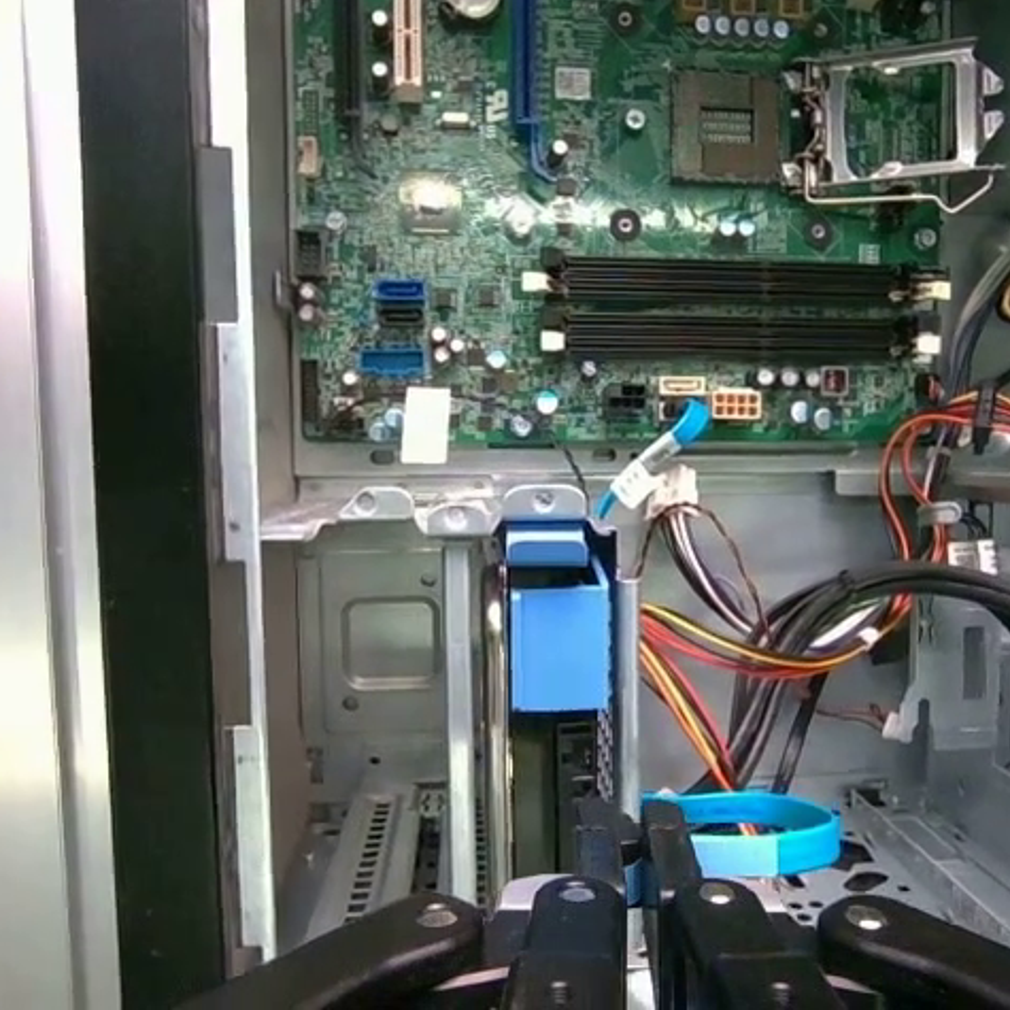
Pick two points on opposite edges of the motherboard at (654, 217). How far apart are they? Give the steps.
Real span ~ 24.6 cm
Opposite edges: (296, 217), (938, 217)
Apparent span = 938 - 296 = 642 px
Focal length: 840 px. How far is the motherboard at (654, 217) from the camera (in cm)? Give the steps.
Depth = focal length * real span / apparent span = 840 * 24.6 / 642 = 32.2 cm
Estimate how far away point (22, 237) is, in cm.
30.9
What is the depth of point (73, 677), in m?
0.322
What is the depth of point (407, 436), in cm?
25.1
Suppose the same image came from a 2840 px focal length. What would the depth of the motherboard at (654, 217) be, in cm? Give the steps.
Depth = focal length * real span / apparent span = 2840 * 24.6 / 642 = 108.8 cm
